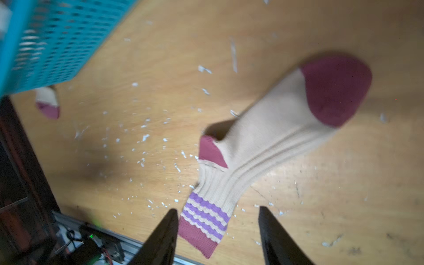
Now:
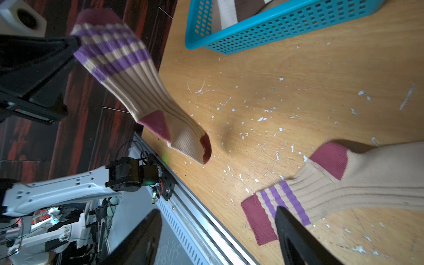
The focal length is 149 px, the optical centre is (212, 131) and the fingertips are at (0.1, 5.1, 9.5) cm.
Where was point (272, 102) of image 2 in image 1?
[143, 115]
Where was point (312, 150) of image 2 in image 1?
[198, 147]
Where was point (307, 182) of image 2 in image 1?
[209, 182]
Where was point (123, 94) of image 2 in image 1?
out of view
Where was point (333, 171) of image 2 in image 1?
[219, 162]
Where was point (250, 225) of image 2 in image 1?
[193, 245]
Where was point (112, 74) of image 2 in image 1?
out of view
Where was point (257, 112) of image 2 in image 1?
[137, 131]
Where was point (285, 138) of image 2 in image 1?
[173, 147]
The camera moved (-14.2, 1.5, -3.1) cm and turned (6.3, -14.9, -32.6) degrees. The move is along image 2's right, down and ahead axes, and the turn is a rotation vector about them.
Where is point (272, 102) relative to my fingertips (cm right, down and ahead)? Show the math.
Same point in image 1: (143, 115)
Lens distortion: small
With the camera's turn undone = (143, 115) rotated by (-6.3, 14.9, 32.6) degrees = (198, 110)
Parallax in x = 198 - 272 = -74 px
Pixels from centre = 198 - 212 = -14 px
Depth = (focal length * move right - pixels from centre * move ahead) / parallax = (149 * (-14.2) - (-14) * (-3.1)) / (-74) = (-2115.8 - 43.4) / (-74) = -2159.2 / (-74) = 29.2 cm
Right of the camera ~ 11.7 cm
Down from the camera ~ -5.3 cm
From the fingertips = (right, down, depth) - fingertips = (11.7, -5.3, 29.2) - (0.1, 5.1, 9.5) = (11.6, -10.4, 19.7) cm
Between the fingers? no
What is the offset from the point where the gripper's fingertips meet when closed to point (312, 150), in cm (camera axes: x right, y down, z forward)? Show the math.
Same point in image 1: (198, 147)
Lens distortion: small
With the camera's turn undone = (198, 147) rotated by (-6.3, 14.9, 32.6) degrees = (224, 164)
Parallax in x = 224 - 312 = -88 px
Pixels from centre = 224 - 212 = 12 px
Depth = (focal length * move right - pixels from centre * move ahead) / parallax = (149 * (-14.2) - 12 * (-3.1)) / (-88) = (-2115.8 - (-37.2)) / (-88) = -2078.6 / (-88) = 23.6 cm
Right of the camera ~ 15.9 cm
Down from the camera ~ 2.7 cm
From the fingertips = (right, down, depth) - fingertips = (15.9, 2.7, 23.6) - (0.1, 5.1, 9.5) = (15.8, -2.4, 14.1) cm
Between the fingers? no
